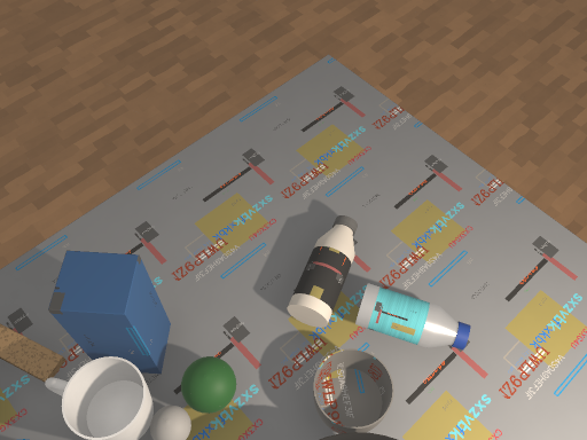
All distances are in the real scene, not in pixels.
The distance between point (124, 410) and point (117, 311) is 17.4 centimetres.
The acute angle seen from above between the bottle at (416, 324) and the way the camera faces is 71 deg.
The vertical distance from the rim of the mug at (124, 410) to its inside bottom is 6.1 centimetres.
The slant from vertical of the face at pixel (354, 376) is 89 deg.
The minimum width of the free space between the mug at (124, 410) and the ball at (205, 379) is 3.3 centimetres.
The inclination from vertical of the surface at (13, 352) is 90 deg.
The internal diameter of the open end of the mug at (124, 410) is 7.9 centimetres.
